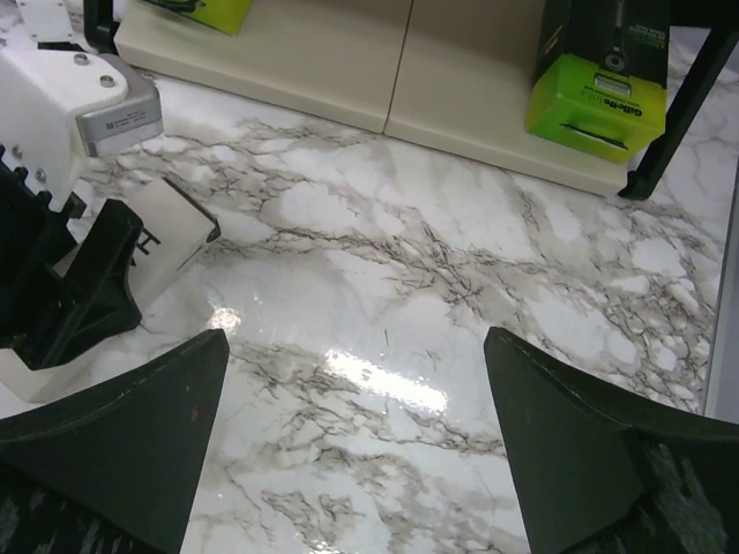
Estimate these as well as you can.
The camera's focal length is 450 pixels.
Q1. hey which is further back, pixel 297,362 or pixel 73,156
Tell me briefly.
A1. That's pixel 297,362.

Q2. Is the gap between the camera and pixel 666,283 smaller than 20 cm? Reply YES or NO.
A2. NO

Q3. Tell me the distance from the viewpoint to pixel 439,227. Tell me briefly.
A3. About 40.0 cm from the camera.

Q4. Quick one: depth of pixel 635,225? Tell me briefly.
A4. 44.0 cm.

Q5. Pixel 318,390 — depth? Tell me briefly.
A5. The camera is 34.8 cm from pixel 318,390.

Q6. How much distance separates the camera from pixel 357,195? Tell me briefly.
A6. Around 39.4 cm.

